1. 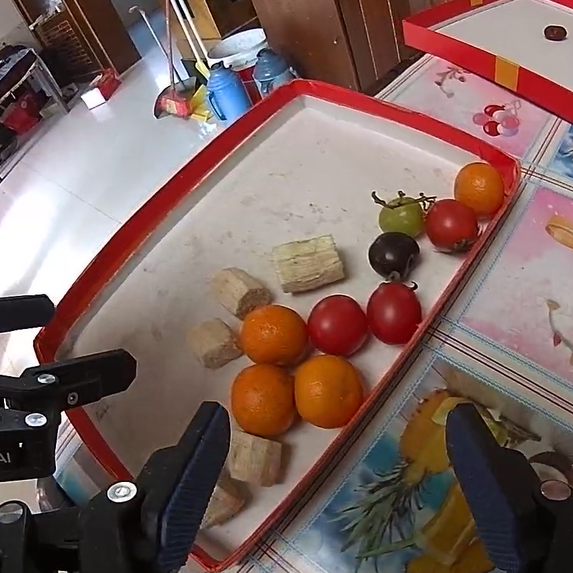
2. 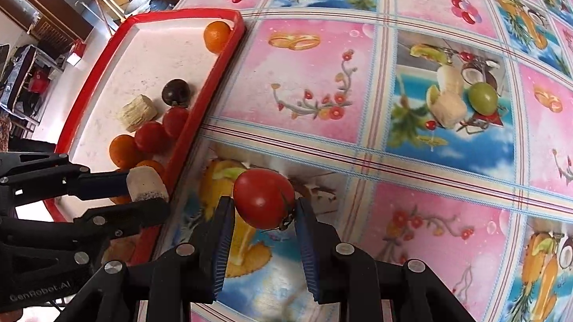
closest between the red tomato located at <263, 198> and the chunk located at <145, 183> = the red tomato
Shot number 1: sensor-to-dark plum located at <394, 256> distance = 0.23 metres
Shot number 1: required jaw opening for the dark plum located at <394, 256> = 0.03 metres
